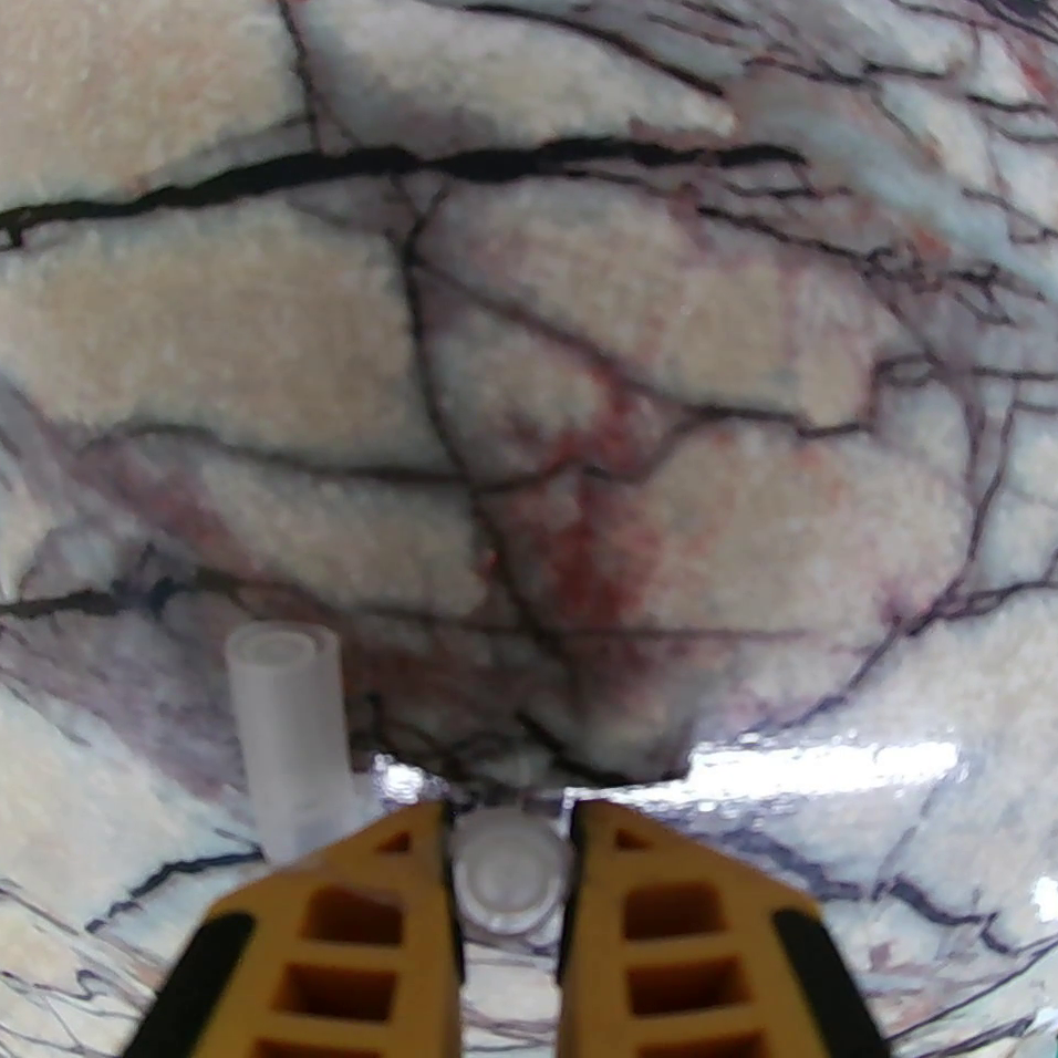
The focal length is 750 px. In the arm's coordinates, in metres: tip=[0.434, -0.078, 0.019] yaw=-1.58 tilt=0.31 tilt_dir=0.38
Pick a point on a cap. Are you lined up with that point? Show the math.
Cap: at (510, 881)
Spot straight below the gripper: (478, 772)
Offset right in the picture: about 0.007 m
Offset up in the picture: about 0.004 m
Picture right, in the arm's axes = (cos(yaw), sin(yaw)) = (cos(-1.58), sin(-1.58)) = (-0.009, -1.000)
Picture up, in the arm's axes = (-sin(yaw), cos(yaw)) = (1.000, -0.009)
Move = offset right * picture right + offset up * picture up = 0.007 * (-0.009, -1.000) + 0.004 * (1.000, -0.009) = (0.004, -0.007) m
New position = tip + move = (0.434, -0.078) + (0.004, -0.007) = (0.438, -0.085) m
Distance to move = sqrt(0.004^2 + (-0.007)^2) = 0.008 m
Lined up (within 0.02 m)? 0.008 < 0.02, so yes
